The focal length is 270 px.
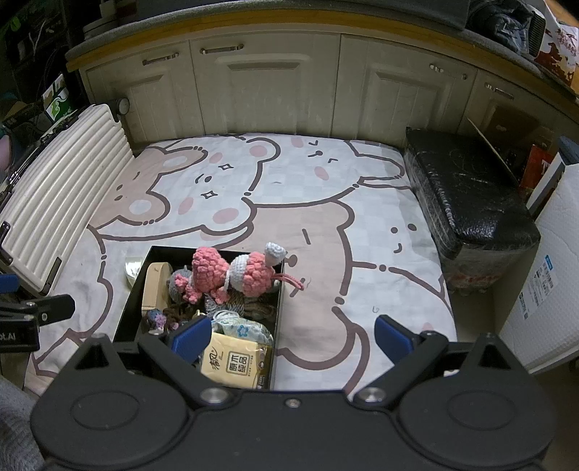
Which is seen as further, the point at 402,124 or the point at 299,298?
the point at 402,124

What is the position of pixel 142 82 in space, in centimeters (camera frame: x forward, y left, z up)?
(54.0, 41.2, 46.3)

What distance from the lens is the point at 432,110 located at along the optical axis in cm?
55.9

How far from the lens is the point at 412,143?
56.3 cm

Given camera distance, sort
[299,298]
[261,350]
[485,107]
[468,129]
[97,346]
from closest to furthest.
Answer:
[97,346] → [261,350] → [299,298] → [485,107] → [468,129]

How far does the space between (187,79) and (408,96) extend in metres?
0.552

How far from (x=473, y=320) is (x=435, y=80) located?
578 millimetres

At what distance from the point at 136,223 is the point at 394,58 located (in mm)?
668

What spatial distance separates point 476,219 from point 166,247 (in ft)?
1.714

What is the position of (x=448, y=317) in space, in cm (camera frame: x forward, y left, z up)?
(38.0, -25.0, -10.4)

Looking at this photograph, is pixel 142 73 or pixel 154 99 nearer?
pixel 142 73

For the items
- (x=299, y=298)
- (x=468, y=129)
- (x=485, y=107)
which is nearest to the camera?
(x=299, y=298)

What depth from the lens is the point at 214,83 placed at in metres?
0.562

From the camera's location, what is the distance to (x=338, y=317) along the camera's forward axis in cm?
36.9

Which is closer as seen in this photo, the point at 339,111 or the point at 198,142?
the point at 339,111

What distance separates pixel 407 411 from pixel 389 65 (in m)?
0.668

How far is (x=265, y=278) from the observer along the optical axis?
1.062ft

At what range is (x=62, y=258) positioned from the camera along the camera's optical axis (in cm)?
43.0

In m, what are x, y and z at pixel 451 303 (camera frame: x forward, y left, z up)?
(0.546, -0.364, -0.116)

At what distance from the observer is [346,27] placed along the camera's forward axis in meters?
0.415

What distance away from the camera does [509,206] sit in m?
0.427

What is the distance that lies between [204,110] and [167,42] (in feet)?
0.747

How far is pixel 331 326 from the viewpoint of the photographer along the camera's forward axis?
1.183 ft
